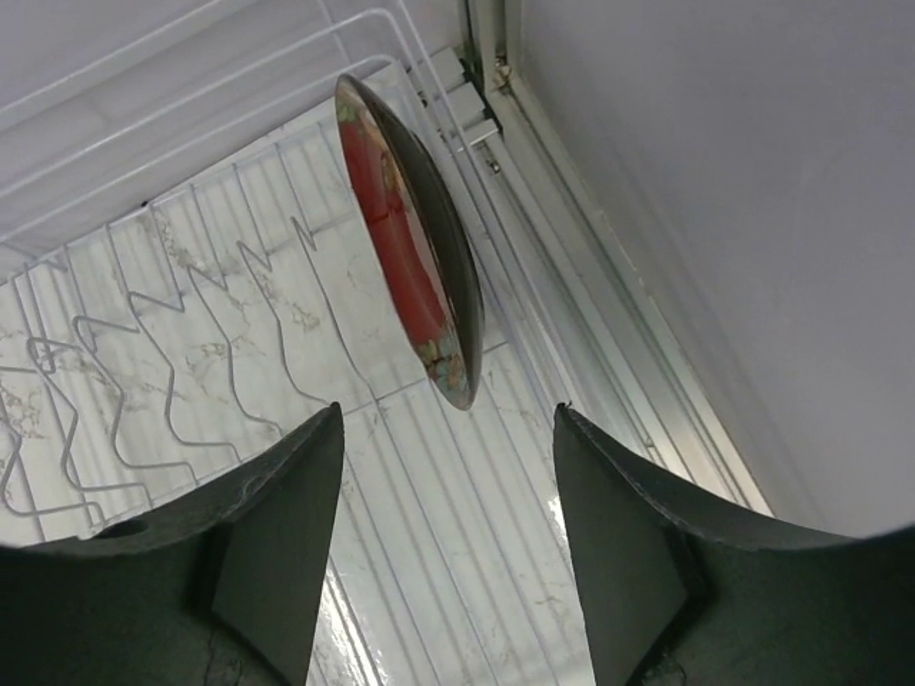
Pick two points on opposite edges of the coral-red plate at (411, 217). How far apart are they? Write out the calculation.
Real span ≈ 12.9 cm
Edges: (365, 85), (474, 395)
Span in pixels = √((474 - 365)² + (395 - 85)²) = 329 px
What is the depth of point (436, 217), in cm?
19.7
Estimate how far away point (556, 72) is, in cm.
32.4
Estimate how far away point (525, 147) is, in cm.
37.5
